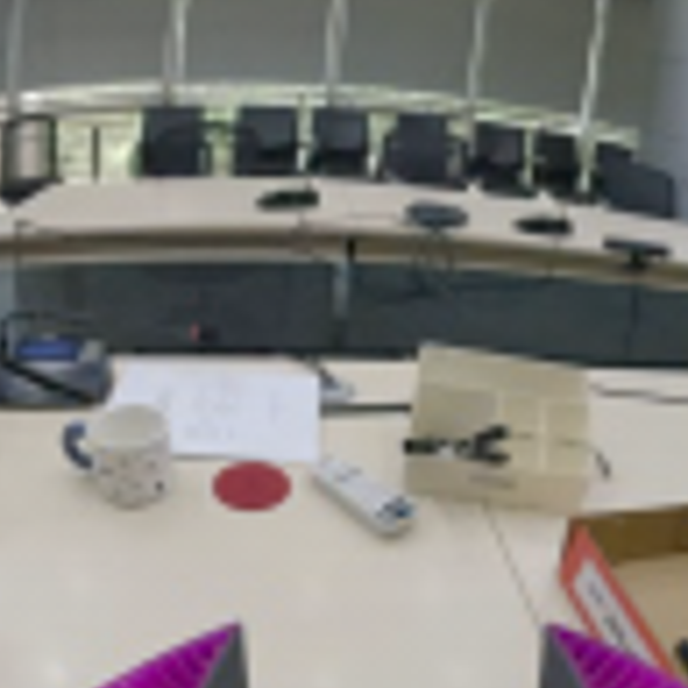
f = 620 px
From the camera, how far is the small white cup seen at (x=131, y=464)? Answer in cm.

Maybe 62.5 centimetres.

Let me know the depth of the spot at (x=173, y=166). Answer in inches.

176.0 inches or so.

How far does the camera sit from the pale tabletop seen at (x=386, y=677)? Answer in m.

I'd say 0.466 metres.

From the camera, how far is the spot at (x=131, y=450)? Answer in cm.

Around 61.9 centimetres.

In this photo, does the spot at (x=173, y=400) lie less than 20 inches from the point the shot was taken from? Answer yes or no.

No.

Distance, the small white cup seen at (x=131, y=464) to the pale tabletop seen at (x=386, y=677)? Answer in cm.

About 34.2 centimetres.

